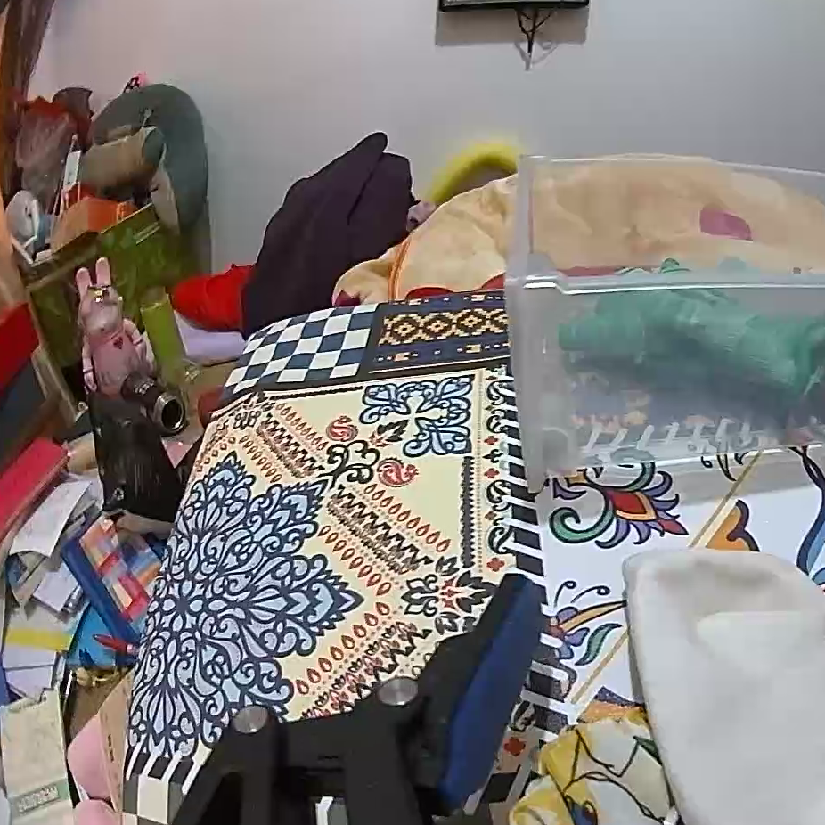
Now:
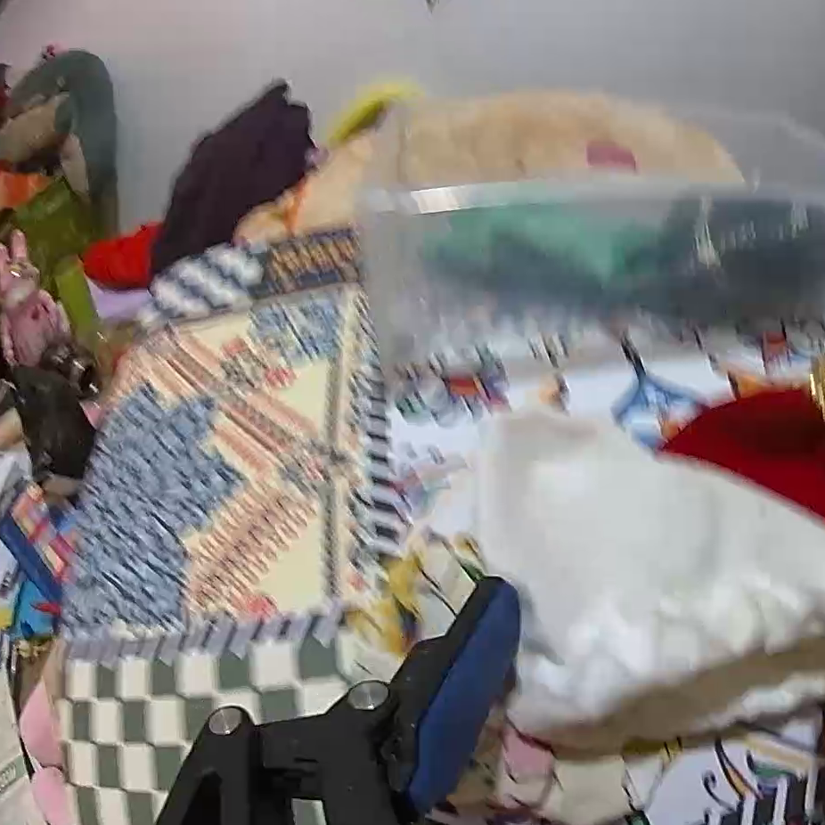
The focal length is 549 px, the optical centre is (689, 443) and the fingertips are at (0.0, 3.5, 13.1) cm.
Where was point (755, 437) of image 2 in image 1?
out of view
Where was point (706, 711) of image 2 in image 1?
out of view
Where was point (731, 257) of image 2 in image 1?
out of view
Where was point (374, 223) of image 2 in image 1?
[520, 299]
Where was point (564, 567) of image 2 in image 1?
[763, 755]
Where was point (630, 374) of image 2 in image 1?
[814, 494]
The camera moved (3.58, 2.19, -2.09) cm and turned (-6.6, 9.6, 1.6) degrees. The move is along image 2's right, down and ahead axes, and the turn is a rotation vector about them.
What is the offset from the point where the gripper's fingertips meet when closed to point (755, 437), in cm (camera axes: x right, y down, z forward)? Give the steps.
Match in image 1: out of view, so can't triangulate
Depth ≈ 19.4 cm
Right of the camera = (x − centre x) × depth ÷ focal length = (755 − 689) × 19.4 ÷ 549 = 2.3 cm
Down from the camera = (y − centre y) × depth ÷ focal length = (437 − 443) × 19.4 ÷ 549 = -0.2 cm
Offset = (right, down, depth) − fingertips = (2.3, -0.2, 19.4) − (0.0, 3.5, 13.1) = (2.3, -3.7, 6.3) cm
Would the fingertips close on that exact spot? no
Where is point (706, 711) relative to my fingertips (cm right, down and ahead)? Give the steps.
Match in image 1: out of view, so can't triangulate
Depth ≈ 12.5 cm
Right of the camera ≈ 0.4 cm
Down from the camera ≈ 6.7 cm
Offset = (right, down, depth) − fingertips = (0.4, 6.7, 12.5) − (0.0, 3.5, 13.1) = (0.4, 3.2, -0.6) cm
Would the fingertips close on that exact spot? no
